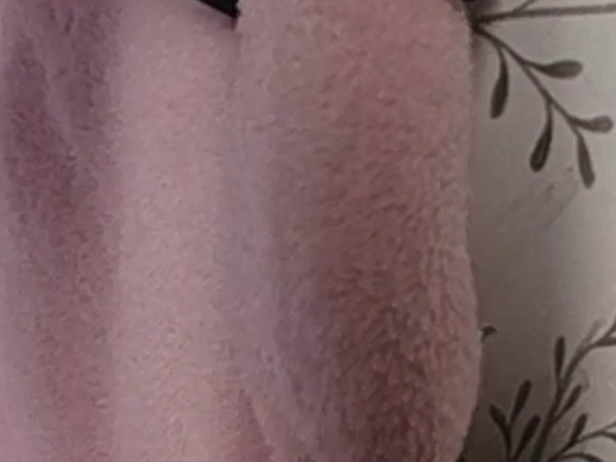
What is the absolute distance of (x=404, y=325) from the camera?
8.1cm

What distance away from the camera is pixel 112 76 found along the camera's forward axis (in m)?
0.148

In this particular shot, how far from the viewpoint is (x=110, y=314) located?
5.72 inches

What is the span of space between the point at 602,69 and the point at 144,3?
0.092 metres

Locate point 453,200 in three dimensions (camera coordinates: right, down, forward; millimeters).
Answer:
(18, -4, 87)

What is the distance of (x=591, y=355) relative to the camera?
0.100 metres

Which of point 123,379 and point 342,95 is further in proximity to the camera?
point 123,379

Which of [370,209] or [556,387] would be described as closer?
[370,209]

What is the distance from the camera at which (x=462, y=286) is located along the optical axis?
0.086 m

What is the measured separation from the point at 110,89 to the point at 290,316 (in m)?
0.085

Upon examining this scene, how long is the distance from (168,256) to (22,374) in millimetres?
59

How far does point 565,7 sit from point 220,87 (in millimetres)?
62

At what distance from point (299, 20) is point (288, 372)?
0.042 metres

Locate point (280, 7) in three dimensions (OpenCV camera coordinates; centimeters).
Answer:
(-0.4, -2.7, 8.7)

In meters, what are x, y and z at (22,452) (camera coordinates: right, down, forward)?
(-0.070, 0.055, 0.166)

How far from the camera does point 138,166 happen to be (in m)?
0.142

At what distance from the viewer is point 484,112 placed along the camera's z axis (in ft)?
0.366

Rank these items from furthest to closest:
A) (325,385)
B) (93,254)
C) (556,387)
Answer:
1. (93,254)
2. (556,387)
3. (325,385)

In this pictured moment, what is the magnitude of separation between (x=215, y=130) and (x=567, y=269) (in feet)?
0.214

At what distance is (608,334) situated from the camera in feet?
0.324

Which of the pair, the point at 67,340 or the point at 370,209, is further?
the point at 67,340

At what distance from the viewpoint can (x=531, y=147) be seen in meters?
0.106

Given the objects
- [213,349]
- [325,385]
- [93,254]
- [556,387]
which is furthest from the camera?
[93,254]
